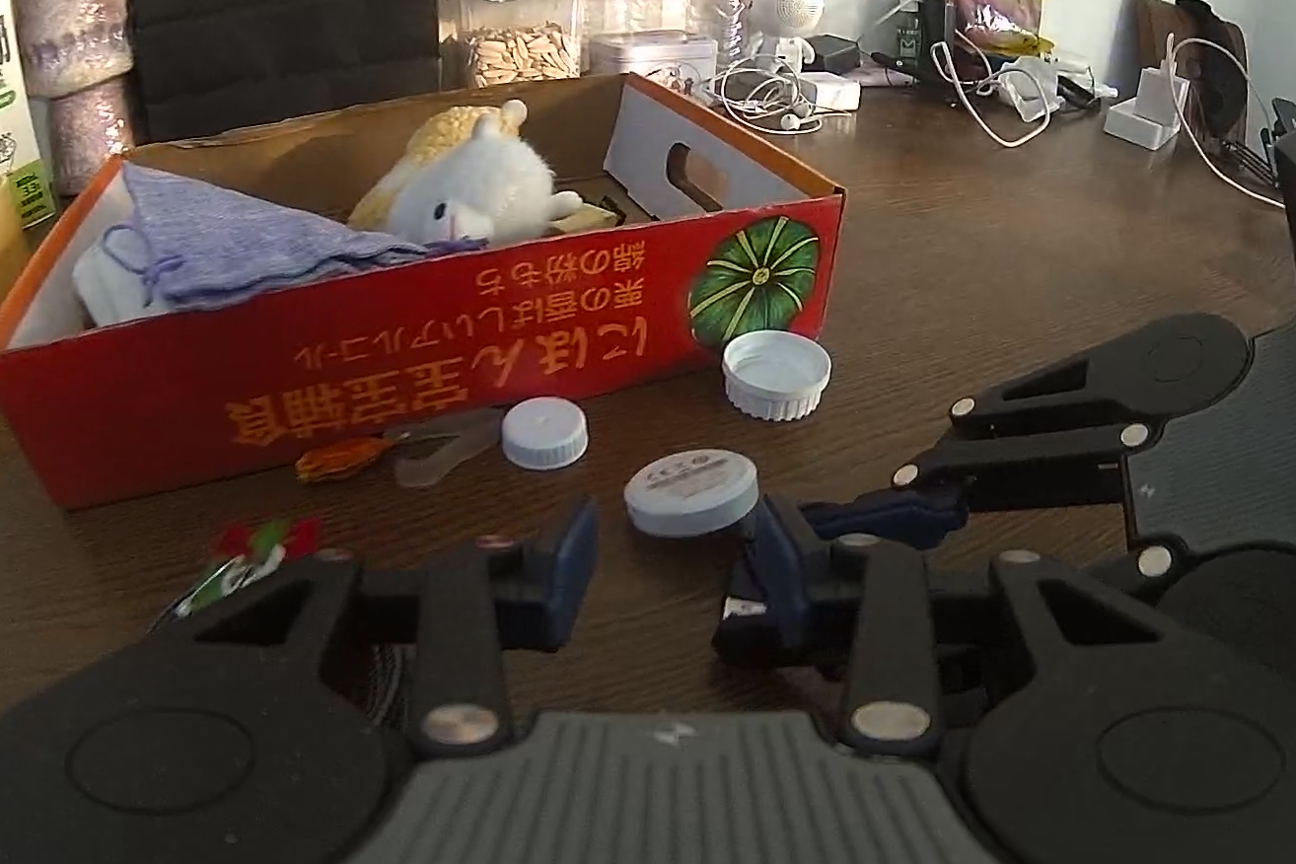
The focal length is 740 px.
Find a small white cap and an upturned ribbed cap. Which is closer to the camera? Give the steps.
Small white cap: pixel (542, 432), depth ≈ 24.7 cm
Upturned ribbed cap: pixel (774, 376), depth ≈ 27.3 cm
Compare the depths: 24.7 < 27.3
Answer: small white cap
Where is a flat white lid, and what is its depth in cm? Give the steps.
Pixel: (690, 491)
Edge pixels: (626, 510), (758, 477)
Apparent size = √((758 - 626)² + (510 - 477)²) = 136 px
True size ≈ 4.1 cm
Distance from the camera = focal length · true size / apparent size = 740 · 4.1 / 136 = 22.3 cm
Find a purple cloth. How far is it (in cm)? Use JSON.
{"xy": [240, 248], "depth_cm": 20.7}
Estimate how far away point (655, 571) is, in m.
0.211
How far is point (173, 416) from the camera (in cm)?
20.1
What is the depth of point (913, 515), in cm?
17.6
